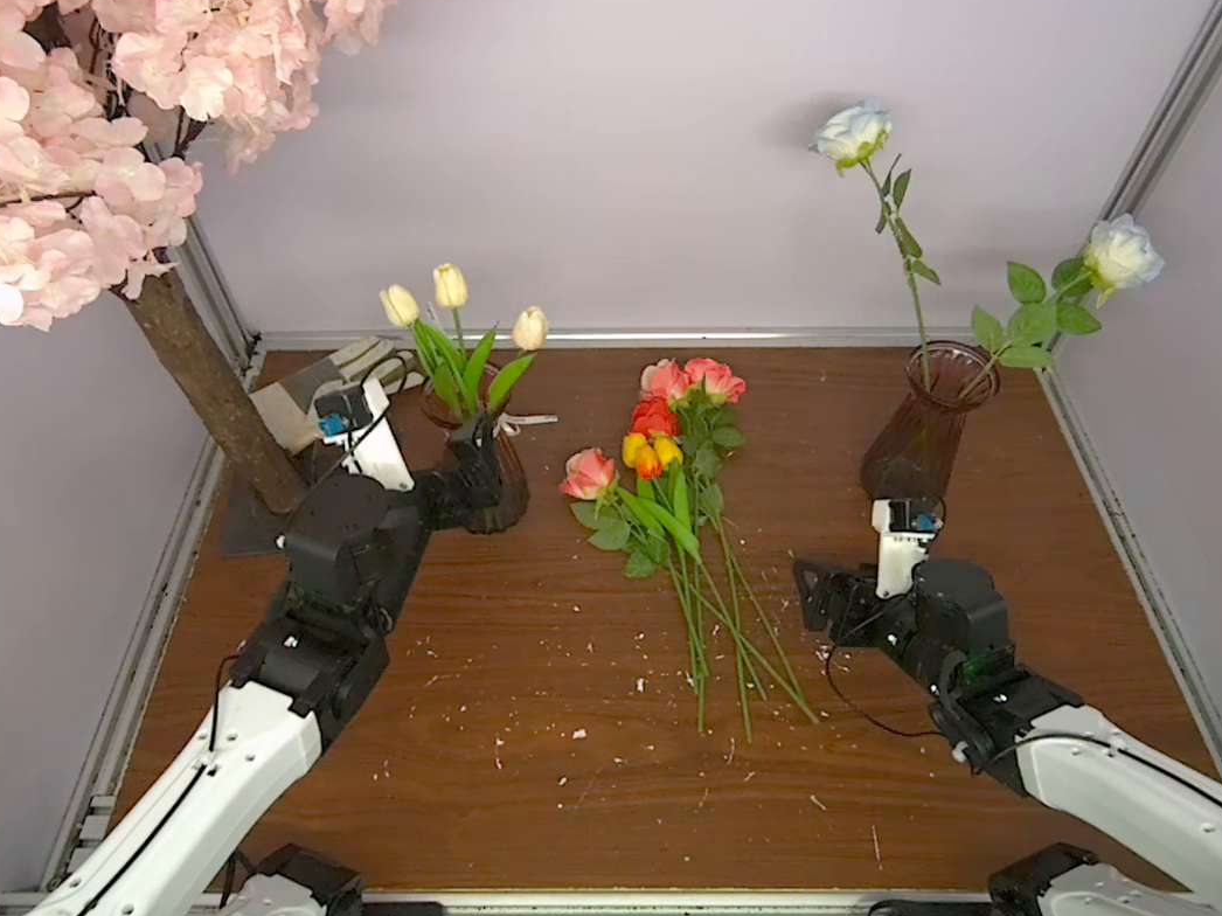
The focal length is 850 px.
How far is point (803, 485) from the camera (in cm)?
106.3
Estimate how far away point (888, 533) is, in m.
0.781
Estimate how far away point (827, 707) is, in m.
0.888
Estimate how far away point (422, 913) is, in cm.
76.5
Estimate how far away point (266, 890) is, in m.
0.633
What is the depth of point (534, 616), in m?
0.967
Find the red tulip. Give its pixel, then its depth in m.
(655, 417), 1.078 m
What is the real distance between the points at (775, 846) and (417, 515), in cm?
47.8
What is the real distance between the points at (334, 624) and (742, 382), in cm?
69.0
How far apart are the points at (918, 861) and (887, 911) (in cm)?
6.0
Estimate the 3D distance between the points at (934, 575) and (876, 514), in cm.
12.0
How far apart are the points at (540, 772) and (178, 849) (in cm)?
44.9
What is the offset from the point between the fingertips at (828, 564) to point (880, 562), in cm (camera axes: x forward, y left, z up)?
-9.7, -2.0, 1.9
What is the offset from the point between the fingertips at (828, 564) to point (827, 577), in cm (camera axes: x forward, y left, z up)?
-9.7, 2.8, 0.6
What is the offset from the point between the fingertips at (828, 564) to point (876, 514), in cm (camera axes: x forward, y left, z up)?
-7.8, -2.4, 6.1
